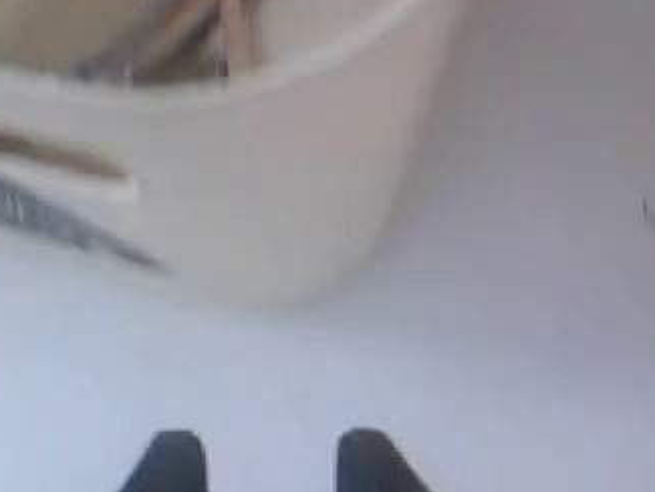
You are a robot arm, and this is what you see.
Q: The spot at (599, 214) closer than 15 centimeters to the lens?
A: No
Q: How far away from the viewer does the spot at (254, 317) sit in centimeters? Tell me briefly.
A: It's roughly 28.8 centimeters from the lens.
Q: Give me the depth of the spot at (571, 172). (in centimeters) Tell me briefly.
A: The camera is 30.9 centimeters from the spot at (571, 172).
